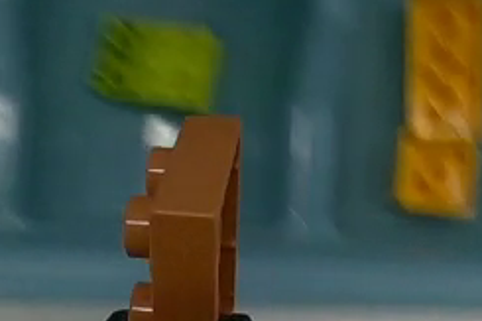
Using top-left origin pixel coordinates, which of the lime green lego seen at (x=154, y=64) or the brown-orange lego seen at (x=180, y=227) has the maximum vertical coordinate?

the brown-orange lego

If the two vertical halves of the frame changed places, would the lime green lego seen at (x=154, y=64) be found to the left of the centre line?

no

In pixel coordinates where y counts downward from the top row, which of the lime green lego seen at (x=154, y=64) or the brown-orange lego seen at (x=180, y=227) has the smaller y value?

the lime green lego

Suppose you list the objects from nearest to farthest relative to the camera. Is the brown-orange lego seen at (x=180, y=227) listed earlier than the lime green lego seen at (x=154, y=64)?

yes

